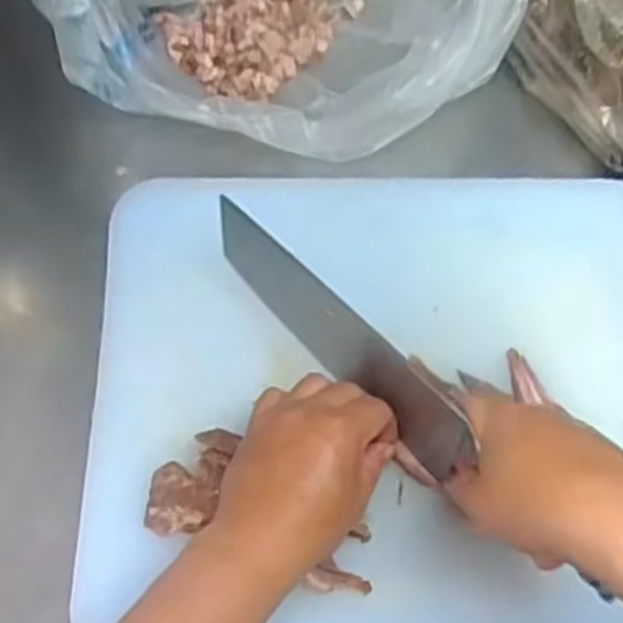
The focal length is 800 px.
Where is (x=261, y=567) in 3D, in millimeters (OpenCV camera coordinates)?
(-24, 127, 382)

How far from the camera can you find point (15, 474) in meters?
0.660

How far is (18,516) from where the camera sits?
65.6cm

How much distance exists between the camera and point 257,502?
0.400 meters

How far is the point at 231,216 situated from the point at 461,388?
0.184 m

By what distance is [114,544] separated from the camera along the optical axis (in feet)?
1.572

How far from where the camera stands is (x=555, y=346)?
21.21 inches

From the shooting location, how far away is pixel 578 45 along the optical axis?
61.1cm

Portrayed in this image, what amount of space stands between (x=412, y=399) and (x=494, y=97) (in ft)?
1.065

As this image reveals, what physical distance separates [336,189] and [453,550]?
0.272m

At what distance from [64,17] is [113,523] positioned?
0.341 metres

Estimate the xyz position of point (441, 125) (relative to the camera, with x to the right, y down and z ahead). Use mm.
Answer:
(113, -157, 716)

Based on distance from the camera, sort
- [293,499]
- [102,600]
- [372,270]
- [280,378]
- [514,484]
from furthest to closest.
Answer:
1. [372,270]
2. [280,378]
3. [102,600]
4. [293,499]
5. [514,484]

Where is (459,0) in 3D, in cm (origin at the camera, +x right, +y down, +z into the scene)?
(10.4, -21.3, 58.9)

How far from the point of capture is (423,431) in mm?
491

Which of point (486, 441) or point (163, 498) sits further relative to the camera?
point (163, 498)

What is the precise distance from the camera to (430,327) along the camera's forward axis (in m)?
0.546

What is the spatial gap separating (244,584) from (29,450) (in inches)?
14.58

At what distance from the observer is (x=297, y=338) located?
534 millimetres

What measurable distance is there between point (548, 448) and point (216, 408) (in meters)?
0.240

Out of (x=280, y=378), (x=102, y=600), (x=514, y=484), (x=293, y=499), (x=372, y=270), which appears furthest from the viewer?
(x=372, y=270)

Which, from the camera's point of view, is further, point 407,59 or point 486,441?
point 407,59

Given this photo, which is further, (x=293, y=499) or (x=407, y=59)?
(x=407, y=59)
